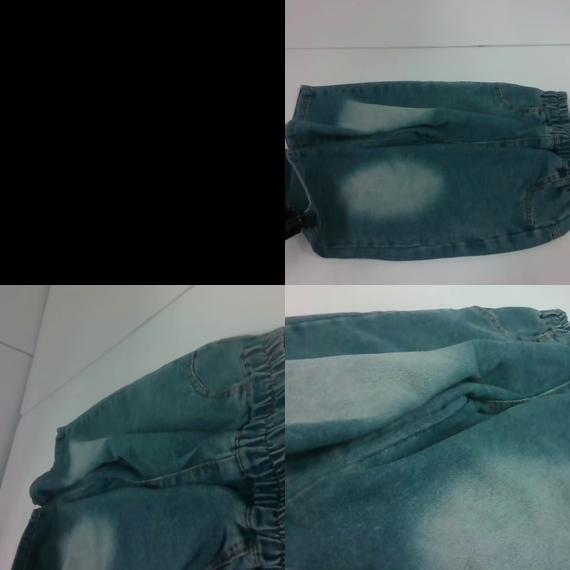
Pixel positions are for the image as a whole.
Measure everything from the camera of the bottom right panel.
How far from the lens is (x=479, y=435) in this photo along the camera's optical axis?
0.331m

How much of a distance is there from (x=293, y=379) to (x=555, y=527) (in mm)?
191

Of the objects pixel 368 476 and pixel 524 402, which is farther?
pixel 524 402

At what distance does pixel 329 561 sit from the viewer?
228mm

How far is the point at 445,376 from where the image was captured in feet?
1.151

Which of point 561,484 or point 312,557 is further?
point 561,484

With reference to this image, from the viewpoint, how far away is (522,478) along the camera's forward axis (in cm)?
32.9

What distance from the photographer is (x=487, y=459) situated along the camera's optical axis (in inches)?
12.71

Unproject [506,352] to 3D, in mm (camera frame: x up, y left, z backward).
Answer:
(64, -67, -402)

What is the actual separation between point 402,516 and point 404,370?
0.115m

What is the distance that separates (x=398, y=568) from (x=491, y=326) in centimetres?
32.1

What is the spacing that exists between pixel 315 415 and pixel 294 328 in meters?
0.121

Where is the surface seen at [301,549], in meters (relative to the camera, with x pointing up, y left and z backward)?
(-0.057, 0.058, -0.227)

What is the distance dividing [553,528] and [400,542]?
0.110 metres

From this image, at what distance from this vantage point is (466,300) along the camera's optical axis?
22.51 inches

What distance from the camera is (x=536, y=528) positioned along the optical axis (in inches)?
11.81

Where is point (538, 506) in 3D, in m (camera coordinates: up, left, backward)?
(-0.053, -0.074, -0.316)

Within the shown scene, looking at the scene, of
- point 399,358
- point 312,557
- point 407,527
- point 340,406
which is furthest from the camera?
point 399,358

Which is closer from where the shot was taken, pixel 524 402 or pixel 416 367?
pixel 416 367

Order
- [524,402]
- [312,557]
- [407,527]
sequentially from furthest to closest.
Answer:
1. [524,402]
2. [407,527]
3. [312,557]

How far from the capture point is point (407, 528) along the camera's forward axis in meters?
0.260

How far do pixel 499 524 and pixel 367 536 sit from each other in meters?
0.087

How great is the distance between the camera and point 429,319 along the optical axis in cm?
45.9
